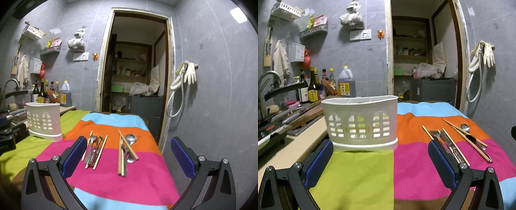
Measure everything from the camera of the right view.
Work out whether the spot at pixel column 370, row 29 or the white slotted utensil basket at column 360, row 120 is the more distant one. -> the spot at pixel column 370, row 29
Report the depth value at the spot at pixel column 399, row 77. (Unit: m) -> 2.082 m
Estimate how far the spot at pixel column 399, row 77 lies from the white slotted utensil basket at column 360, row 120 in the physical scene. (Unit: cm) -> 193.7 cm
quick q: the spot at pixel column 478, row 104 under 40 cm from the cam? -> no
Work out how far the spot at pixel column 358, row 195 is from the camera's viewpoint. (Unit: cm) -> 13.9 cm
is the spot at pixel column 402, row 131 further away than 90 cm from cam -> no
